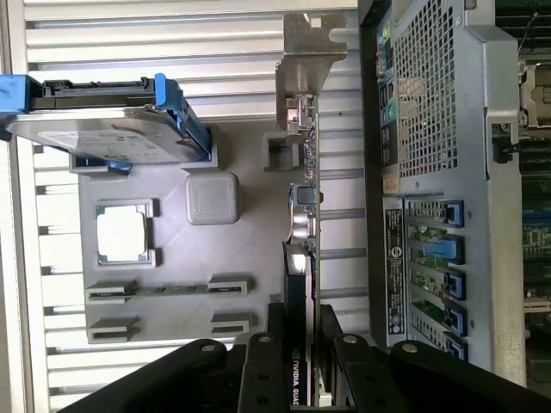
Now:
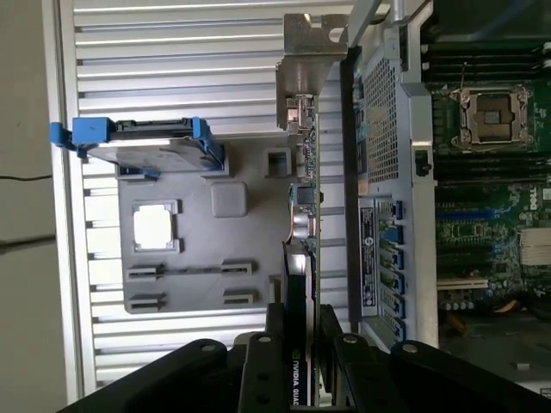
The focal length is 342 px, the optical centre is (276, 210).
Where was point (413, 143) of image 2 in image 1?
[489, 113]
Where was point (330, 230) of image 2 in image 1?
[345, 237]
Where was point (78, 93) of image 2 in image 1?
[29, 63]
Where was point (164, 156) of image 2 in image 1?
[125, 138]
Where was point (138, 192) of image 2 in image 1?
[103, 189]
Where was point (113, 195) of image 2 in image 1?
[72, 194]
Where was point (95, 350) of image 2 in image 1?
[51, 389]
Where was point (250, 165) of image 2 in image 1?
[245, 155]
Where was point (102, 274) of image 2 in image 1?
[59, 292]
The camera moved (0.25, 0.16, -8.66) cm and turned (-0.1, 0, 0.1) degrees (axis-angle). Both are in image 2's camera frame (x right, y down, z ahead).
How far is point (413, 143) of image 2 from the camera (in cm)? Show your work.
Same point in image 1: (489, 113)
Lens distortion: small
Without the rotation = (489, 113) rotated by (0.1, 0, -0.1) degrees = (489, 112)
Shift in x = 489 − 413 = 76 px
Pixels from centre = 489 − 276 = 213 px
Depth = (focal length × move right − pixels from centre × move ahead) ÷ shift = (342 × 0.25 − 213 × (-8.66)) ÷ 76 = (85.5 − (-1844.58)) ÷ 76 = 1930.08 ÷ 76 = 25.4 cm
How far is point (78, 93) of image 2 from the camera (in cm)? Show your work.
Same point in image 1: (29, 63)
Lens distortion: small
Without the rotation = (29, 63) rotated by (0.1, 0, -0.1) degrees = (29, 63)
Shift in x = 29 − 78 = -49 px
Pixels from centre = 29 − 276 = -247 px
Depth = (focal length × move right − pixels from centre × move ahead) ÷ shift = (342 × 0.25 − (-247) × (-8.66)) ÷ (-49) = (85.5 − 2139.02) ÷ (-49) = -2053.52 ÷ (-49) = 41.9 cm
